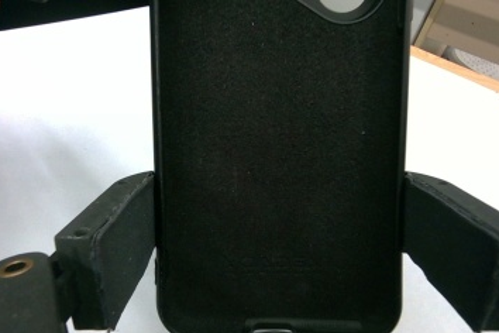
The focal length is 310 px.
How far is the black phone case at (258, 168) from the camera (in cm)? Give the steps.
Real size ≈ 7.6 cm
Opposite edges: (157, 168), (402, 168)
Size in pixels = 402 − 157 = 245 px
Depth = focal length × real size ÷ size in pixels = 310 × 7.6 ÷ 245 = 9.6 cm
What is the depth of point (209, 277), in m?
0.09
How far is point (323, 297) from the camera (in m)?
0.09
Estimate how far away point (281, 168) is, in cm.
9.5
